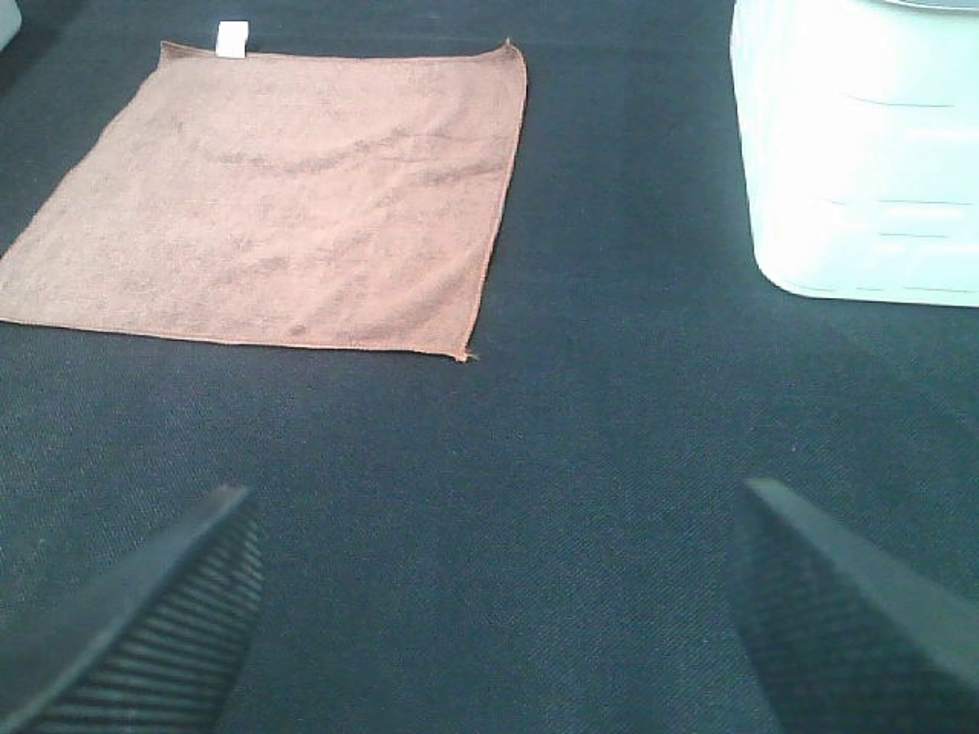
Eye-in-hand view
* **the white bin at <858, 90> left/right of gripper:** Right
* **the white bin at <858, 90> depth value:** 35 centimetres
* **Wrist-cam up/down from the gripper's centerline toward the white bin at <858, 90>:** Up
